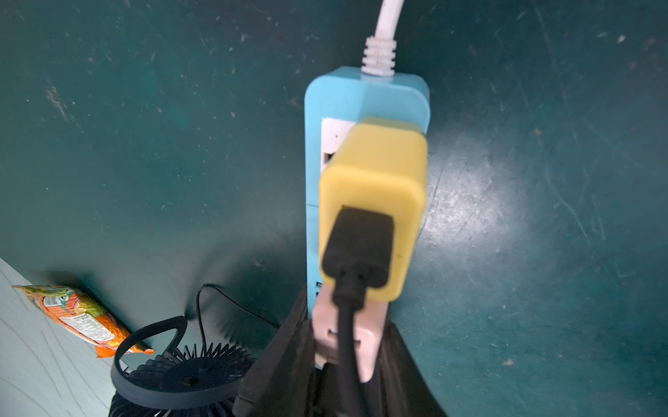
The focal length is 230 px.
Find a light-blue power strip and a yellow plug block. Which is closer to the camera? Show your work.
Light-blue power strip: pixel (346, 94), depth ≈ 8.5 cm
Yellow plug block: pixel (374, 176), depth ≈ 6.1 cm
Compare the depths: 6.1 < 8.5
Answer: yellow plug block
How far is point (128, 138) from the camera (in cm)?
17.8
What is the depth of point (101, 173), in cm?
20.7
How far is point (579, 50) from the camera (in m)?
0.091
